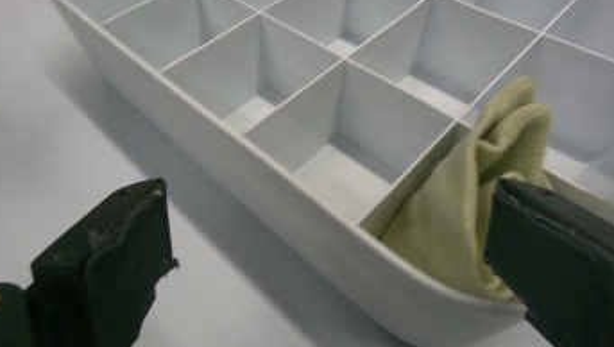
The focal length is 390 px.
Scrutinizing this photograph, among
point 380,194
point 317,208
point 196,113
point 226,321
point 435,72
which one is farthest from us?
point 435,72

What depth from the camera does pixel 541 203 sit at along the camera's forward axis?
7.9 cm

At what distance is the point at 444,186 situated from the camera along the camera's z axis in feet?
0.419

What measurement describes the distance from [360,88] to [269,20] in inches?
2.59

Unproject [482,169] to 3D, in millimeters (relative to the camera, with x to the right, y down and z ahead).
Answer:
(57, -1, 128)

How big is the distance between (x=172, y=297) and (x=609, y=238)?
0.551 ft

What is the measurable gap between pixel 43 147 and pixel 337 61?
188 mm

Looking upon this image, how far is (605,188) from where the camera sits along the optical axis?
20.2 cm

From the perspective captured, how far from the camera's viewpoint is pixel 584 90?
0.197 m

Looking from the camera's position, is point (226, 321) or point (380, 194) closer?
point (226, 321)

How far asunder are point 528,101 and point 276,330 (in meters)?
0.134

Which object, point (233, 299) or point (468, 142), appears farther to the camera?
point (233, 299)

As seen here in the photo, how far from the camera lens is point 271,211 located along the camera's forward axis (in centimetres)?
16.7

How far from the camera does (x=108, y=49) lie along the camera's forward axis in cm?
18.4

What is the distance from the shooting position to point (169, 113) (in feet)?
0.589

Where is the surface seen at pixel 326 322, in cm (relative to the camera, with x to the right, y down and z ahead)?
(0.9, 6.6, 17.2)

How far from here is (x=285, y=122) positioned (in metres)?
0.181
